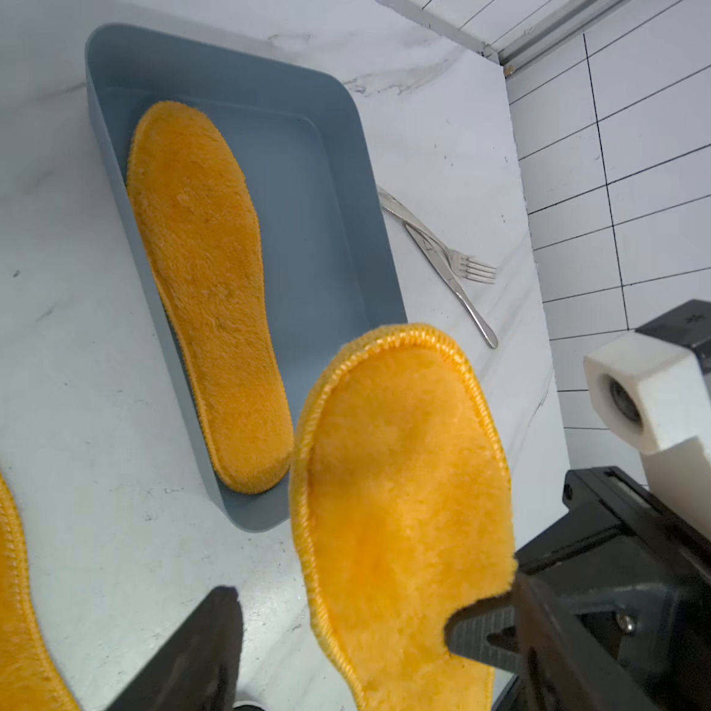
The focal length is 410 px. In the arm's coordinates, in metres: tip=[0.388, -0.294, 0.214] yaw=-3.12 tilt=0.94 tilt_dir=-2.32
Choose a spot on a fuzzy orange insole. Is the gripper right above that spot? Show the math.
Fuzzy orange insole: at (401, 505)
Going straight down, the gripper lands at: (129, 500)
Error right in the image ≈ 0.041 m
Error up in the image ≈ 0.012 m
Image right, in the arm's axes = (cos(yaw), sin(yaw)) = (cos(-3.12), sin(-3.12)) = (-1.000, -0.022)
Image up, in the arm's axes = (-sin(yaw), cos(yaw)) = (0.022, -1.000)
Move = error right × image right + error up × image up = 0.041 × (-1.000, -0.022) + 0.012 × (0.022, -1.000) = (-0.041, -0.013) m
Goal = tip + move = (0.388, -0.294) + (-0.041, -0.013) = (0.347, -0.307) m
Distance to move = √((-0.041)² + (-0.013)²) = 0.043 m
Lined up (within 0.02 m)? 0.043 ≥ 0.02, so no
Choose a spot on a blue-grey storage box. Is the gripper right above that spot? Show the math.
Blue-grey storage box: at (283, 112)
Going straight down, the gripper lands at: (129, 500)
Error right in the image ≈ 0.086 m
Error up in the image ≈ 0.265 m
Image right, in the arm's axes = (cos(yaw), sin(yaw)) = (cos(-3.12), sin(-3.12)) = (-1.000, -0.022)
Image up, in the arm's axes = (-sin(yaw), cos(yaw)) = (0.022, -1.000)
Move = error right × image right + error up × image up = 0.086 × (-1.000, -0.022) + 0.265 × (0.022, -1.000) = (-0.080, -0.267) m
Goal = tip + move = (0.388, -0.294) + (-0.080, -0.267) = (0.308, -0.561) m
Distance to move = √((-0.080)² + (-0.267)²) = 0.279 m
Lined up (within 0.02 m)? 0.279 ≥ 0.02, so no
